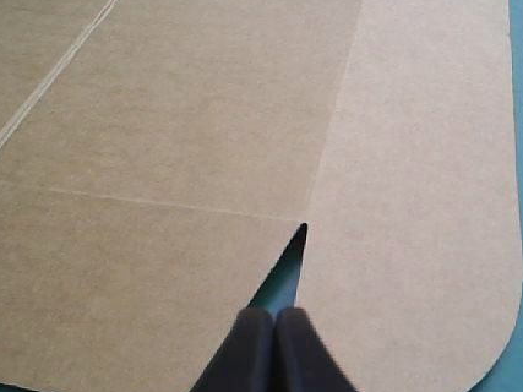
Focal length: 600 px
How far left or right should I steer the arm to line up with the box at pixel (182, 109)? Give it in m. A rough figure will do.
0.05 meters to the left
